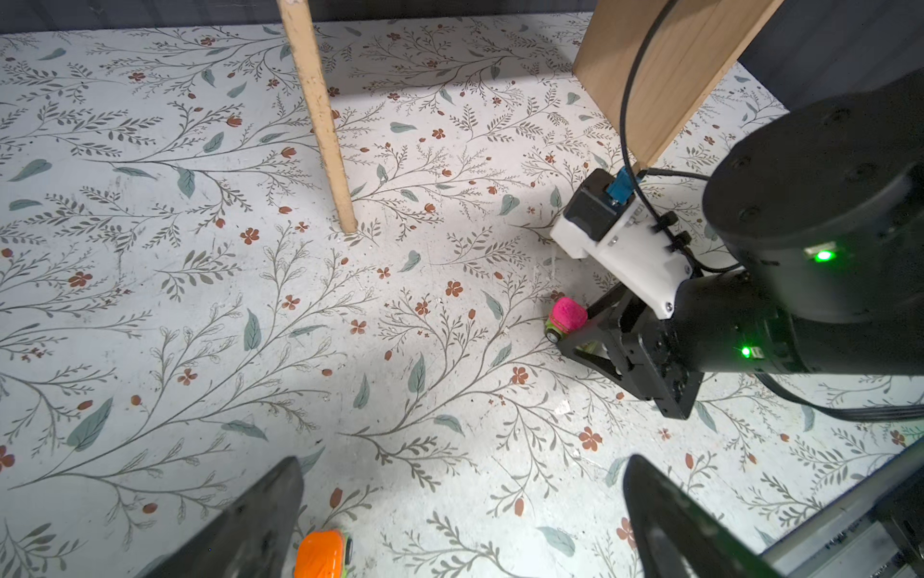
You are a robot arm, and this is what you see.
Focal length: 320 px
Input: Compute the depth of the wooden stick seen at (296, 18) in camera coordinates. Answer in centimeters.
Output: Around 16.7 centimetres.
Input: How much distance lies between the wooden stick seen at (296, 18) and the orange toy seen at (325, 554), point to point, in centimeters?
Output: Around 27.5 centimetres.
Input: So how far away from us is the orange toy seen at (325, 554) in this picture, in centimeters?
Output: Around 18.7 centimetres.
